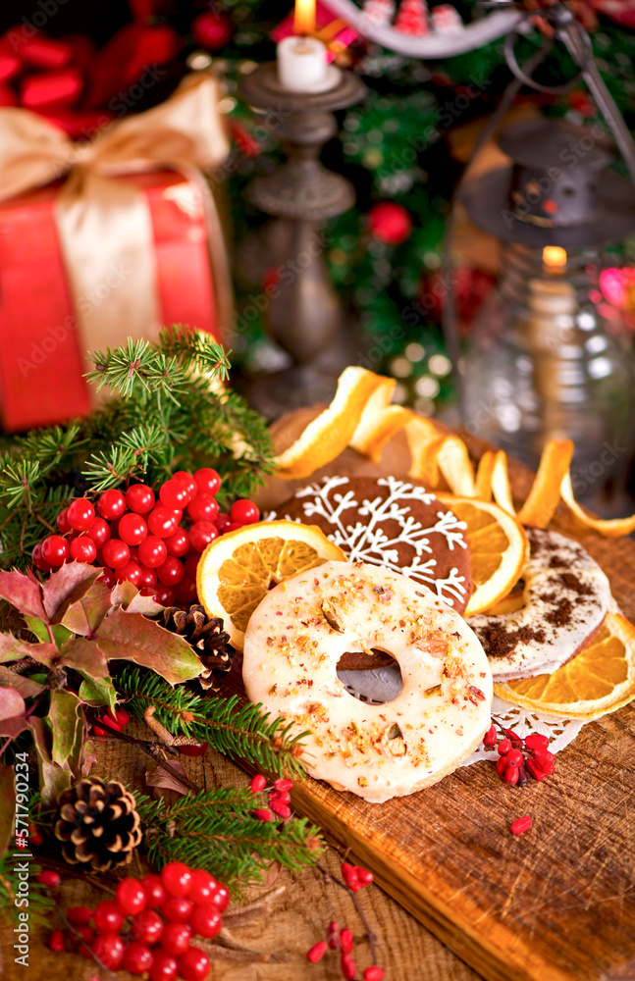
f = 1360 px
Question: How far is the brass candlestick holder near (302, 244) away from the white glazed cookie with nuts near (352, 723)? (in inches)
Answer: 15.2in

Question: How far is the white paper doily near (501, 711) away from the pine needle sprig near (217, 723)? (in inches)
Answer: 4.7in

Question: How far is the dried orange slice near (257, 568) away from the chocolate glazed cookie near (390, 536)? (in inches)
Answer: 2.4in

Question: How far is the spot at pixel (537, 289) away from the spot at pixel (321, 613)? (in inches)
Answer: 13.0in

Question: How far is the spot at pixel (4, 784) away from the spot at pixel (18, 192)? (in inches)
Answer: 16.2in

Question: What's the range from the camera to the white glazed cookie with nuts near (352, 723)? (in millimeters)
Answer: 522mm

